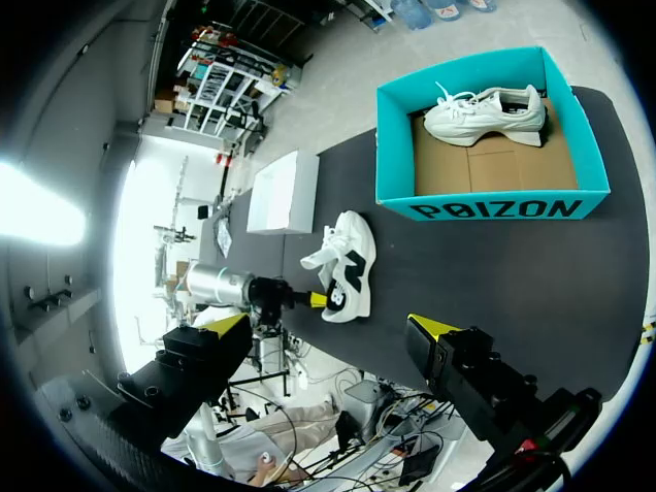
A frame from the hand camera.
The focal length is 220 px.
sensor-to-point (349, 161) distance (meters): 0.7
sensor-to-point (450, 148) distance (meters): 0.4
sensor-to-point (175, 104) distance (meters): 3.0
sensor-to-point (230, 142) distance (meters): 4.4
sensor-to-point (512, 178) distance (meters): 0.3
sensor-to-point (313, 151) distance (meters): 2.2
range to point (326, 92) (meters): 2.1
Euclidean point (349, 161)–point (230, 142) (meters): 4.9
